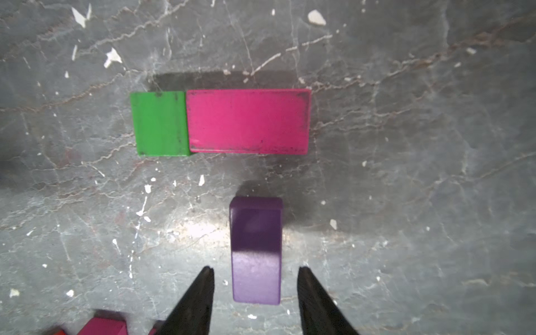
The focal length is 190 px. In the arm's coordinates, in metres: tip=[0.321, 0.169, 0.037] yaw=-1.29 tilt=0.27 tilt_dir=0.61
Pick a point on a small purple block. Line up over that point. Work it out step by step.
Small purple block: pixel (255, 214)
Where the gripper would land: (260, 263)
Error right in the picture ~ -0.003 m
Error up in the picture ~ 0.027 m
Picture right, in the arm's axes = (cos(yaw), sin(yaw)) = (cos(-1.29), sin(-1.29)) = (0.277, -0.961)
Picture up, in the arm's axes = (-sin(yaw), cos(yaw)) = (0.961, 0.277)
Move = error right * picture right + error up * picture up = -0.003 * (0.277, -0.961) + 0.027 * (0.961, 0.277) = (0.025, 0.010) m
Goal = tip + move = (0.321, 0.169) + (0.025, 0.010) = (0.346, 0.179) m
Length of the move = sqrt(0.025**2 + 0.010**2) = 0.027 m
Lined up to begin with (within 0.02 m)? 0.027 >= 0.02, so no
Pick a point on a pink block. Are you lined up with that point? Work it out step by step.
Pink block: pixel (246, 121)
Where the gripper would land: (260, 263)
Error right in the picture ~ -0.008 m
Error up in the picture ~ 0.071 m
Picture right, in the arm's axes = (cos(yaw), sin(yaw)) = (cos(-1.29), sin(-1.29)) = (0.277, -0.961)
Picture up, in the arm's axes = (-sin(yaw), cos(yaw)) = (0.961, 0.277)
Move = error right * picture right + error up * picture up = -0.008 * (0.277, -0.961) + 0.071 * (0.961, 0.277) = (0.066, 0.027) m
Goal = tip + move = (0.321, 0.169) + (0.066, 0.027) = (0.387, 0.196) m
Length of the move = sqrt(0.066**2 + 0.027**2) = 0.071 m
Lined up (within 0.02 m)? 0.071 >= 0.02, so no
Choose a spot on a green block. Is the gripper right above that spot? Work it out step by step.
Green block: pixel (159, 108)
Where the gripper would land: (260, 263)
Error right in the picture ~ -0.052 m
Error up in the picture ~ 0.076 m
Picture right, in the arm's axes = (cos(yaw), sin(yaw)) = (cos(-1.29), sin(-1.29)) = (0.277, -0.961)
Picture up, in the arm's axes = (-sin(yaw), cos(yaw)) = (0.961, 0.277)
Move = error right * picture right + error up * picture up = -0.052 * (0.277, -0.961) + 0.076 * (0.961, 0.277) = (0.059, 0.071) m
Goal = tip + move = (0.321, 0.169) + (0.059, 0.071) = (0.380, 0.240) m
Length of the move = sqrt(0.059**2 + 0.071**2) = 0.092 m
Lined up (within 0.02 m)? 0.092 >= 0.02, so no
